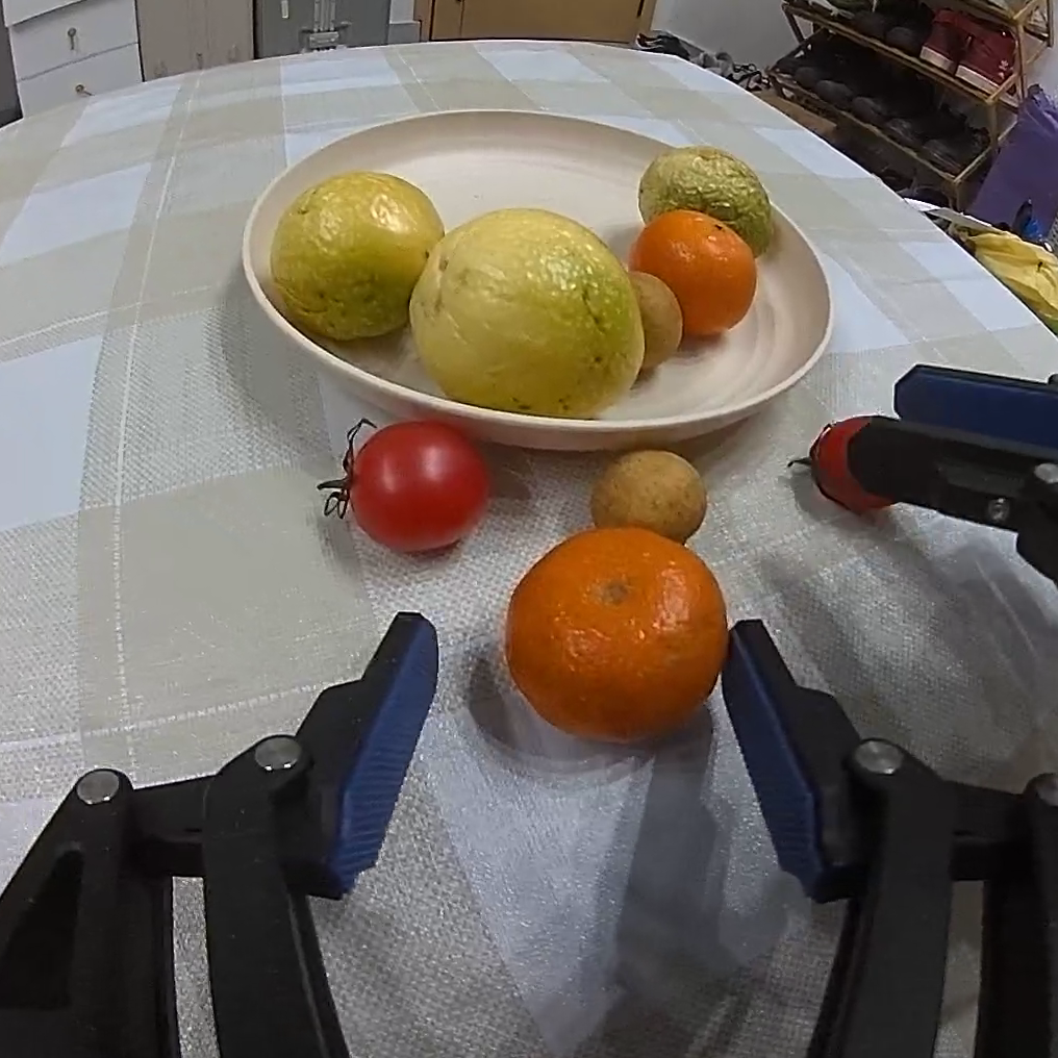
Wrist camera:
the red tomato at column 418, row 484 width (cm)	3
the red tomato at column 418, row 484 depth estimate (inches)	5
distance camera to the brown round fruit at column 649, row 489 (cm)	14
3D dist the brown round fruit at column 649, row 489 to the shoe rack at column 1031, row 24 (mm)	1602
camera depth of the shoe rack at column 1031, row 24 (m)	0.90
